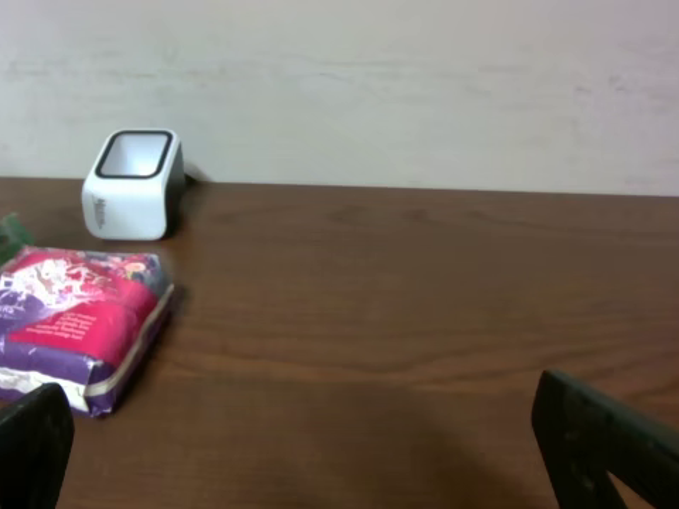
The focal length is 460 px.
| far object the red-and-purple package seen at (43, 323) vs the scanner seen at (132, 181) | The scanner |
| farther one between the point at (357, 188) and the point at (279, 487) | The point at (357, 188) |
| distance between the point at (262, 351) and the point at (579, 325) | 25.3 centimetres |
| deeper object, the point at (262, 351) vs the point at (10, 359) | The point at (262, 351) |
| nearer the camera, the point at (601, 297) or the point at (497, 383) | The point at (497, 383) |
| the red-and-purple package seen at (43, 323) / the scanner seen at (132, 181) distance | 20.9 centimetres |
